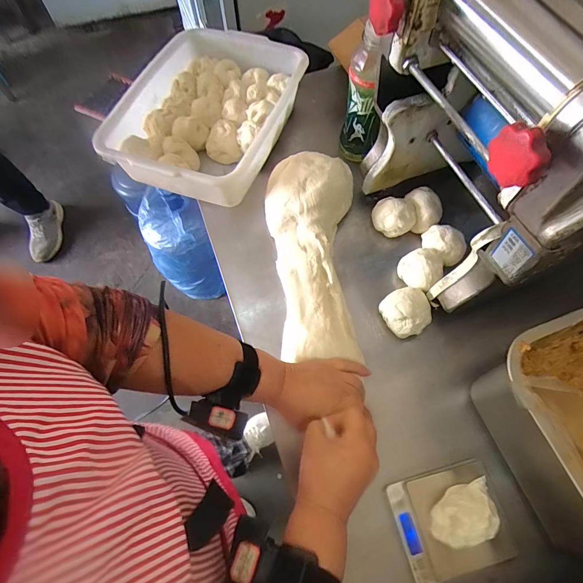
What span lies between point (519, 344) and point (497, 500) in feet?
0.73

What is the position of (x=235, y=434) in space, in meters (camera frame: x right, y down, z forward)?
(-0.064, 0.162, 0.405)

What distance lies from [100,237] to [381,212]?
1365 mm

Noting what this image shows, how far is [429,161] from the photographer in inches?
23.44

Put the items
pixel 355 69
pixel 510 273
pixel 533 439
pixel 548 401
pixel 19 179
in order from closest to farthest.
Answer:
pixel 548 401, pixel 510 273, pixel 533 439, pixel 355 69, pixel 19 179

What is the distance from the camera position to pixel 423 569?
402mm

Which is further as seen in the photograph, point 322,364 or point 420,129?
point 420,129

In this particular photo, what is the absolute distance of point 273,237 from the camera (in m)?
0.59

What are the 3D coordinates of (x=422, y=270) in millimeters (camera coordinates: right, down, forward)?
(195, -31, 531)

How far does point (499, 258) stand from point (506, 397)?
0.20 meters

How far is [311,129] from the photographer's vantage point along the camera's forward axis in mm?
717

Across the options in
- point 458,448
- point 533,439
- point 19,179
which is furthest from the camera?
point 19,179

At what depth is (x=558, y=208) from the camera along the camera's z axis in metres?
0.28

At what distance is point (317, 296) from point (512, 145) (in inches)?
12.23

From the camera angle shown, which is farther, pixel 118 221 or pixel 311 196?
pixel 118 221

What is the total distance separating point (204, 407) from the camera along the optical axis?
390 millimetres

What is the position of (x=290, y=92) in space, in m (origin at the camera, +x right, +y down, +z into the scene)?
(-0.001, -0.348, 0.624)

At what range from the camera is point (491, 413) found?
460mm

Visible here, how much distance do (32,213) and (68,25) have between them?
105.2cm

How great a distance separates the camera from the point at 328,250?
55.9cm

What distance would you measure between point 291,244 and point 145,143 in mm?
316

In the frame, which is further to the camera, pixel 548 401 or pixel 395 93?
pixel 395 93

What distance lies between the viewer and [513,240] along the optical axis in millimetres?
333
